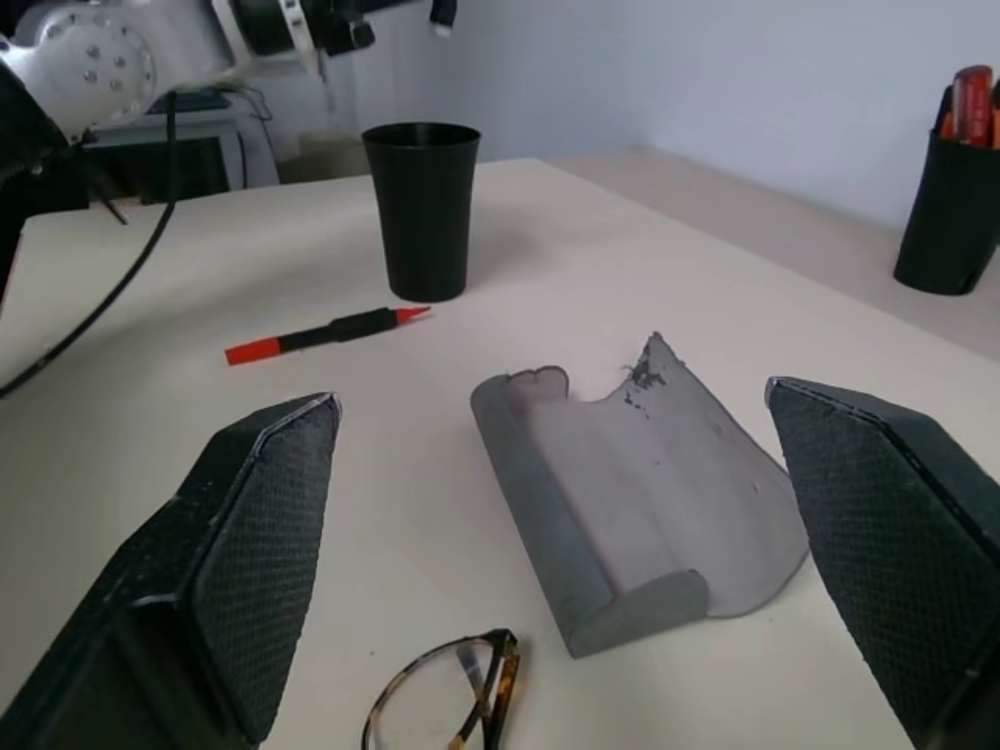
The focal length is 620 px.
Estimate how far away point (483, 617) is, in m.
0.238
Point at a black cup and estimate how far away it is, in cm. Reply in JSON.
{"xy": [422, 235], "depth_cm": 43.2}
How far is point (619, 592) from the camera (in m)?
0.247
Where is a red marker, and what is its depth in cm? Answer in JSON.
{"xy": [346, 328], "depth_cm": 41.3}
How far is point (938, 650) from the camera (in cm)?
6.3
